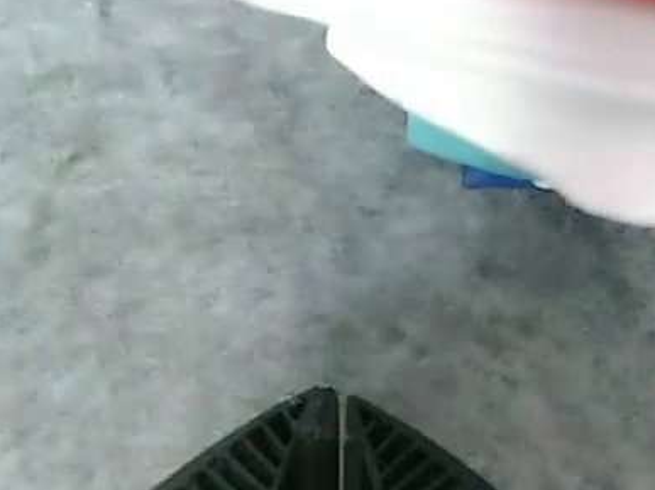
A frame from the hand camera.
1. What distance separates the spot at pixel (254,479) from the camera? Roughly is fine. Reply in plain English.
The spot at pixel (254,479) has a depth from the camera of 11cm.
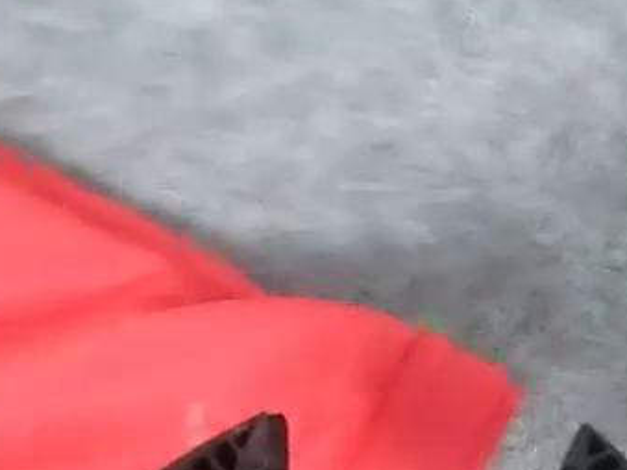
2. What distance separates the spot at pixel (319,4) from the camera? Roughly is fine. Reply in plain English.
The spot at pixel (319,4) has a depth from the camera of 19cm.
